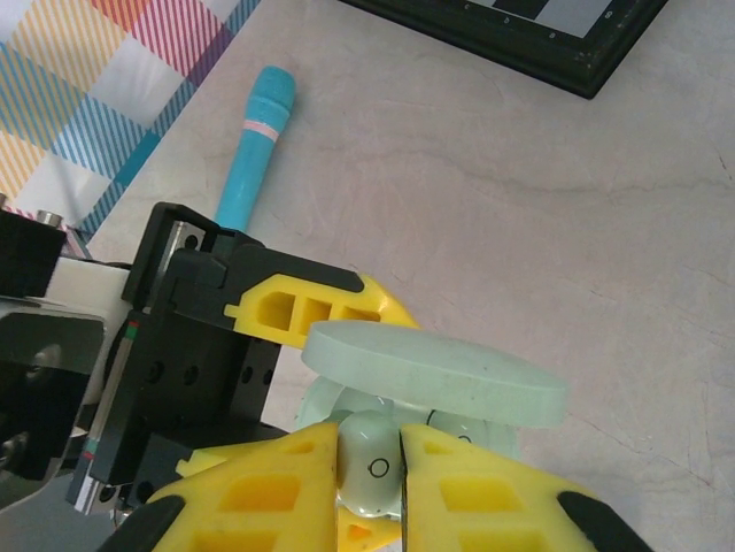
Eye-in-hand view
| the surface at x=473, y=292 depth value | 34.9 cm |
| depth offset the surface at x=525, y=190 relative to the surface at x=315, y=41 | -14.1 cm |
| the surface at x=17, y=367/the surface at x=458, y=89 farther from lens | the surface at x=458, y=89 |
